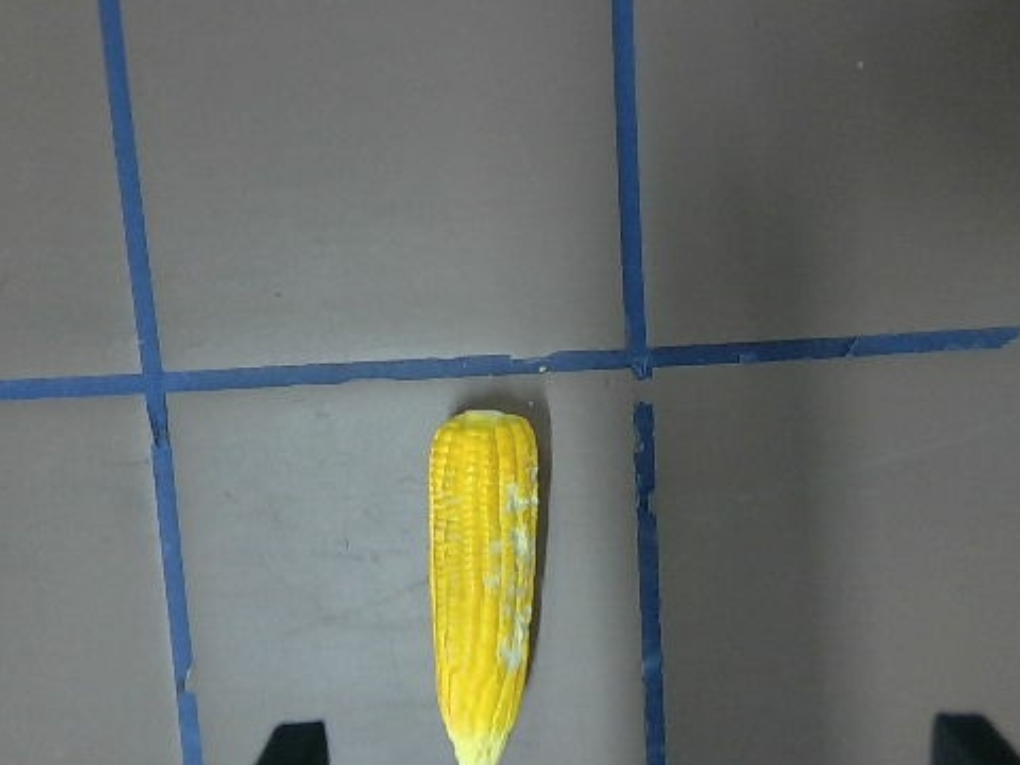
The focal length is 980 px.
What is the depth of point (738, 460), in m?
0.484
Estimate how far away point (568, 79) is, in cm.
45.9
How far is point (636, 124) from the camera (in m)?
0.462
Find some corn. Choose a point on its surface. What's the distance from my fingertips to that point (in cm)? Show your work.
Where the fingertips would meet: pixel (621, 740), depth ≈ 16.0 cm
Corn: pixel (485, 464), depth ≈ 44.3 cm
Ahead = object depth - fingertip depth = 44.3 - 16.0 = 28.3 cm
Right of the fingertips ≈ -4.1 cm
Down from the fingertips ≈ -2.2 cm
Straight-line distance = sqrt(ahead^2 + right^2 + down^2) = sqrt(28.3^2 + (-4.1)^2 + (-2.2)^2) = 28.7 cm
